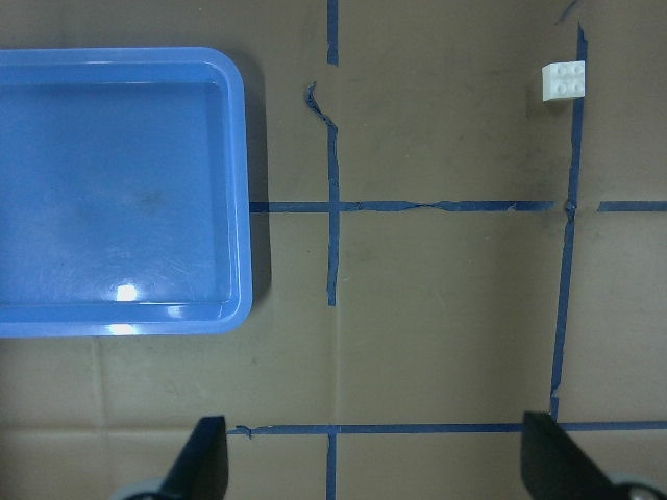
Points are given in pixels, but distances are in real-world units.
distance between the spot at (433, 359) and the spot at (585, 149) ... 26.1 cm
the spot at (585, 149) camera distance ... 47.5 cm
estimated depth of the spot at (612, 322) ... 50.5 cm
the spot at (102, 42) distance to camera ... 45.3 cm
